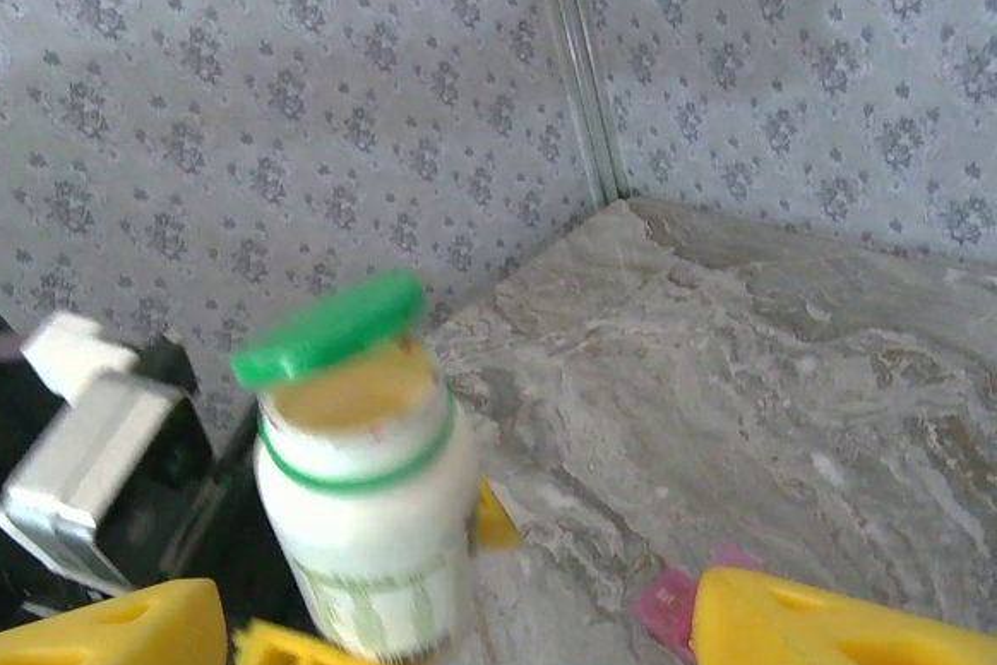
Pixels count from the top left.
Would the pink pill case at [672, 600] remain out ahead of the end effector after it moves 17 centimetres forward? yes
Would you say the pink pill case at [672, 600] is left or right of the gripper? right
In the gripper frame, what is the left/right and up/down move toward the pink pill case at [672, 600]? right by 13.6 centimetres / down by 24.1 centimetres
